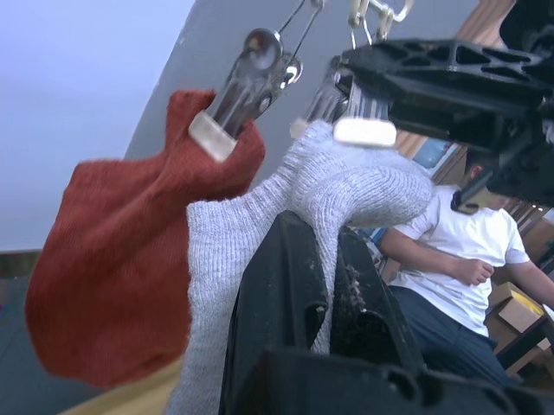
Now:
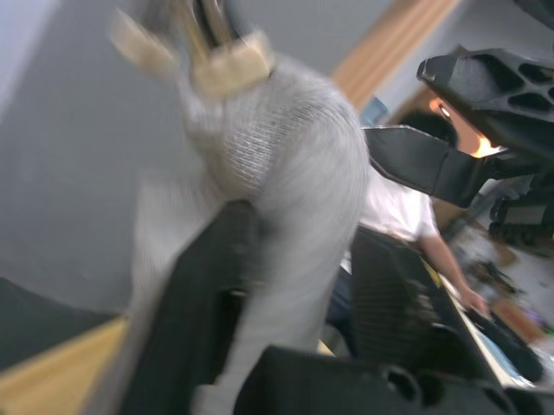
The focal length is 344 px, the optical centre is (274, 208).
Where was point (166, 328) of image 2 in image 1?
on the gripper
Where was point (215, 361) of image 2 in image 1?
on the gripper
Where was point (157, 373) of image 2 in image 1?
on the gripper
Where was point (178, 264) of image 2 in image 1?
on the gripper
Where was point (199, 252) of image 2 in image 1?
on the gripper
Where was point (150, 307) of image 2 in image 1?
on the gripper
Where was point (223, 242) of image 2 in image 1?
on the gripper
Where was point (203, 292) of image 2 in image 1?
on the gripper
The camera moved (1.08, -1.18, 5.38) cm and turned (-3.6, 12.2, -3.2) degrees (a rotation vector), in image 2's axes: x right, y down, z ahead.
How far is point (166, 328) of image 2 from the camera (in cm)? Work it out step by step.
Match in image 1: it moves with the camera, so can't triangulate
Depth ≈ 5.8 cm
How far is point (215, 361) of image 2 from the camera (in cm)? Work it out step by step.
Match in image 1: it moves with the camera, so can't triangulate
Depth ≈ 6.0 cm
